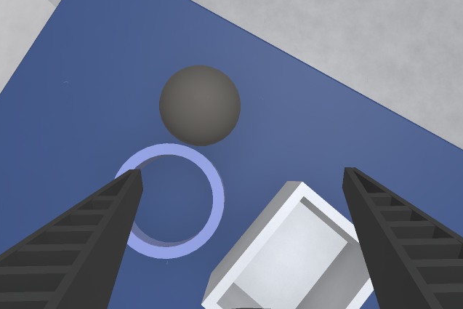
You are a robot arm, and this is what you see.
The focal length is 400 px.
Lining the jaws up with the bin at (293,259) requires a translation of four centimetres to the right and twenty centimetres down.
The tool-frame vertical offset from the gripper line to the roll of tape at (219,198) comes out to fourteen centimetres down.
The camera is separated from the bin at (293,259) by thirty-five centimetres.
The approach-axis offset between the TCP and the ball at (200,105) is nineteen centimetres.
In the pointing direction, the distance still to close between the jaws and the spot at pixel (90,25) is twenty-nine centimetres.
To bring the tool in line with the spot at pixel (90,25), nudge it left.
